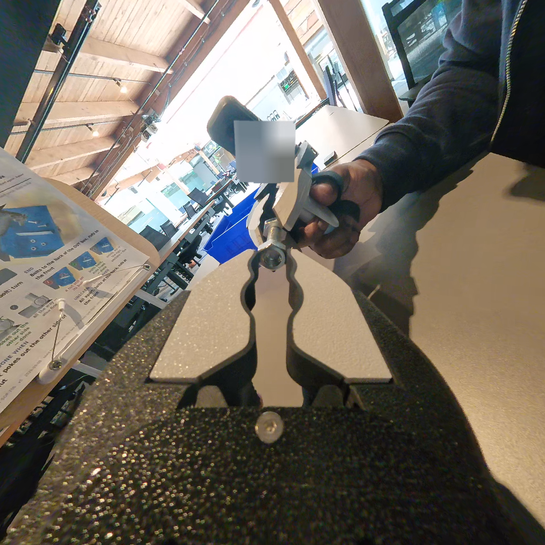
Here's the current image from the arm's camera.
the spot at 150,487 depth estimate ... 1.6 inches
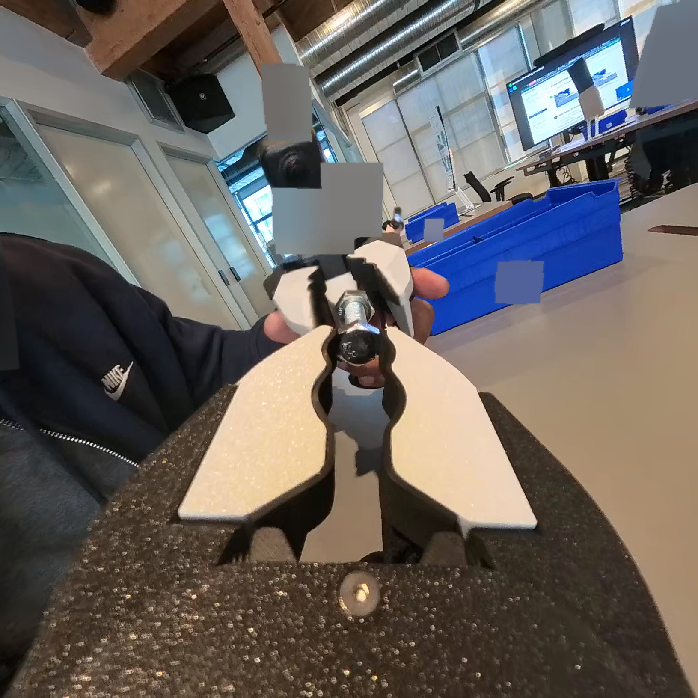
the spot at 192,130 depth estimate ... 150.0 inches
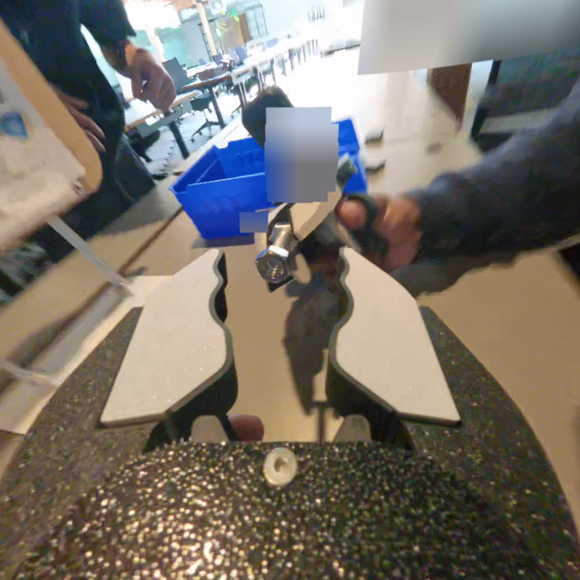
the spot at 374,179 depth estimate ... 20.9 inches
